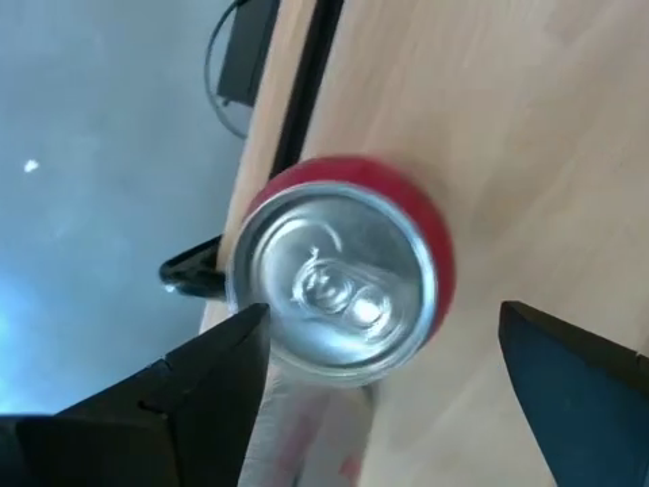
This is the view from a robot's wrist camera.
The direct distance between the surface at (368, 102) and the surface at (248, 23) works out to 472 millimetres.
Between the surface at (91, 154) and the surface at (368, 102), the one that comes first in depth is the surface at (368, 102).
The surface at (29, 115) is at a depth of 1285 millimetres.
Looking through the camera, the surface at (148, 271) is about 1297 millimetres away.
